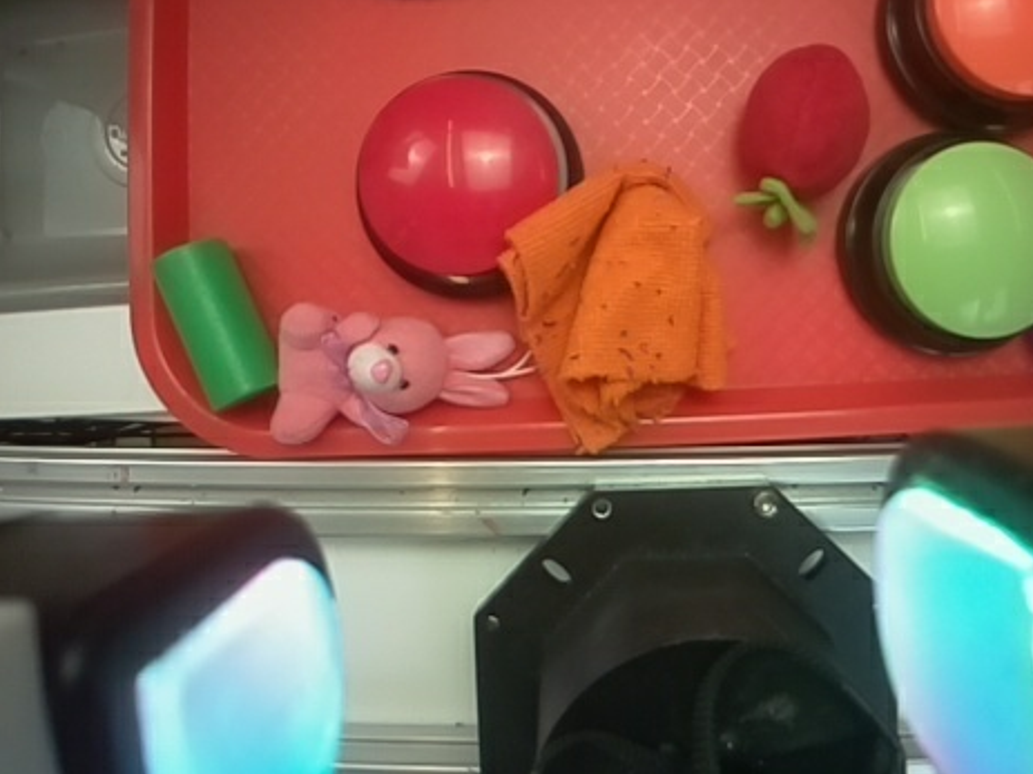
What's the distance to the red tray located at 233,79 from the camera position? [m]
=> Roughly 0.287m
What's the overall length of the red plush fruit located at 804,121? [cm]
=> Roughly 6.6cm
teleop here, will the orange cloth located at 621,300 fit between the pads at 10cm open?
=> Yes
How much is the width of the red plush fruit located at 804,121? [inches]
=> Roughly 1.7in
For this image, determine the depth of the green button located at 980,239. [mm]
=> Roughly 252mm
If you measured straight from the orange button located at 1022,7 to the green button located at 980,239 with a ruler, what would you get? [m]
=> Roughly 0.086m
